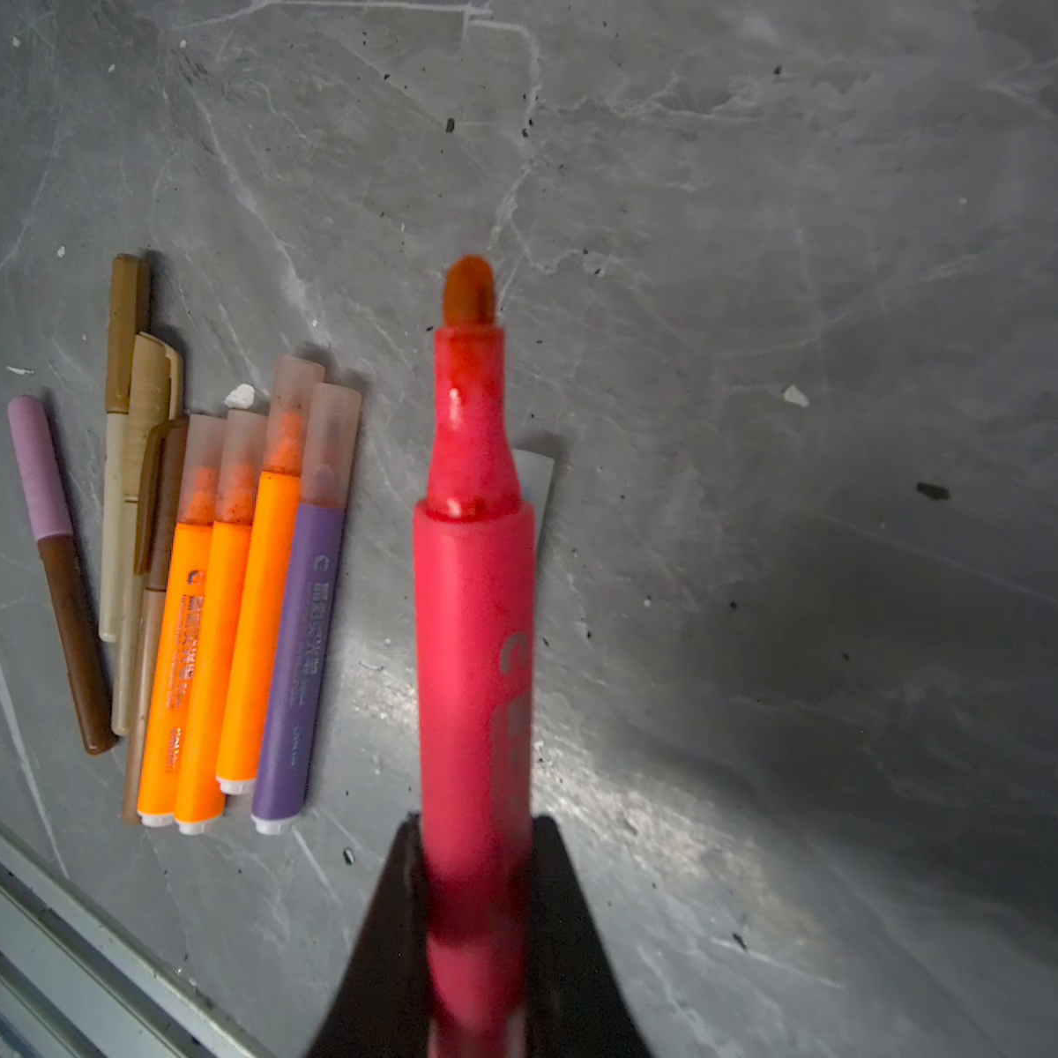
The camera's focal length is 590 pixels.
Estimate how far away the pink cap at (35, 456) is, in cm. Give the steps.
Physical size ≈ 5.7 cm
Edges: (21, 396), (54, 535)
Size in pixels = sqrt((54 - 21)^2 + (535 - 396)^2) = 143 px
Distance from the camera = focal length * physical size / size in pixels = 590 * 5.7 / 143 = 23.5 cm
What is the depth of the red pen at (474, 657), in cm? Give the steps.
Physical size ≈ 1.3 cm
Edges: (418, 658), (533, 656)
Size in pixels = sqrt((533 - 418)^2 + (658 - 656)^2) = 115 px
Distance from the camera = focal length * physical size / size in pixels = 590 * 1.3 / 115 = 6.7 cm
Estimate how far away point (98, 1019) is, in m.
0.221
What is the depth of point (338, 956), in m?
0.187
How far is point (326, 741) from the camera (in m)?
0.193
